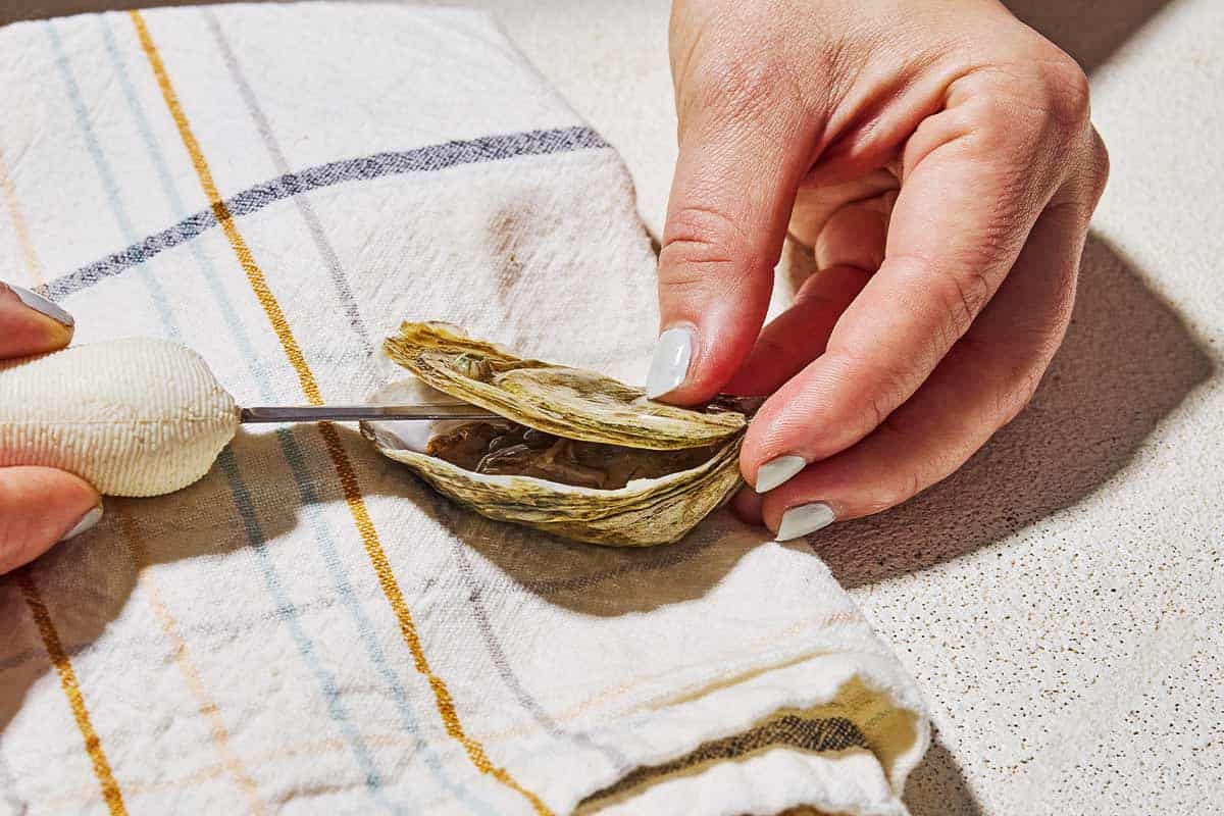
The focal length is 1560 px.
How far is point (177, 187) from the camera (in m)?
0.38
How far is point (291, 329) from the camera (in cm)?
35.4
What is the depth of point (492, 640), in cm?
32.3
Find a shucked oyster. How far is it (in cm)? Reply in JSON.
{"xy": [556, 444], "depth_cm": 33.6}
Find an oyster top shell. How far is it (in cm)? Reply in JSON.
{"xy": [552, 394], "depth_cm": 32.9}
